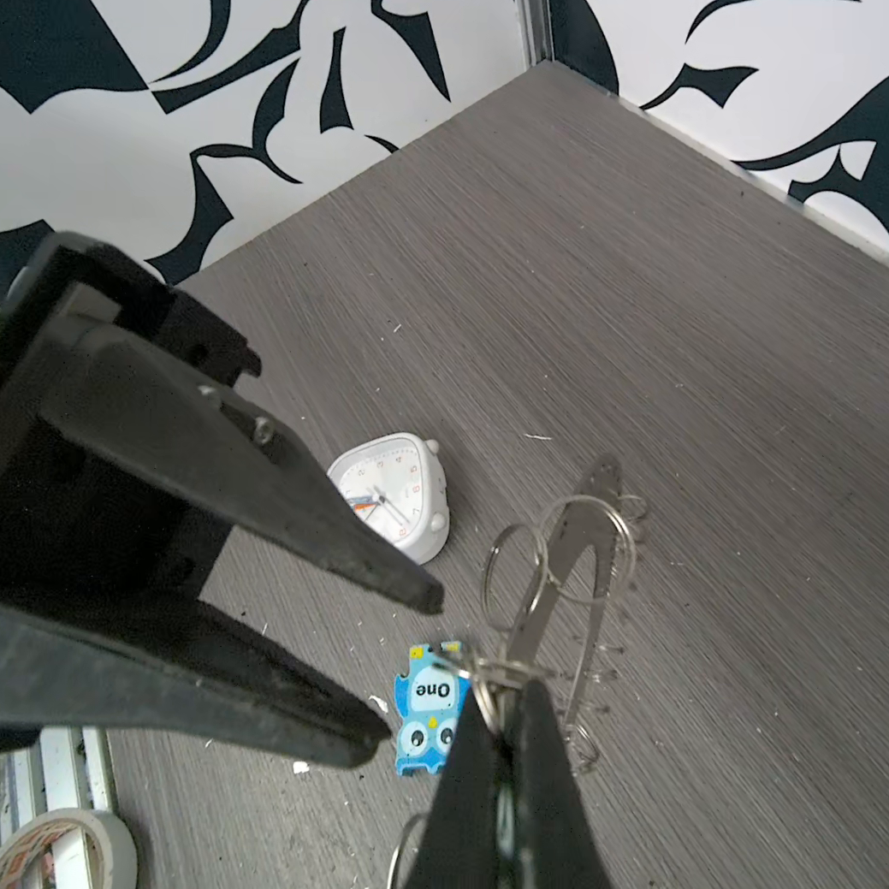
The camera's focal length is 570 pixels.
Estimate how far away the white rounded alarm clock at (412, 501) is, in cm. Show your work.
True span ≈ 10.0 cm
Endpoints: (370, 441), (443, 545)
Span in pixels = √((443 - 370)² + (545 - 441)²) = 127 px
Distance from the camera = focal length · true span / span in pixels = 570 · 10.0 / 127 = 44.9 cm
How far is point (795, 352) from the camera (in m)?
0.47
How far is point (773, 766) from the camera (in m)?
0.33
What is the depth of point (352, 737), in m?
0.11
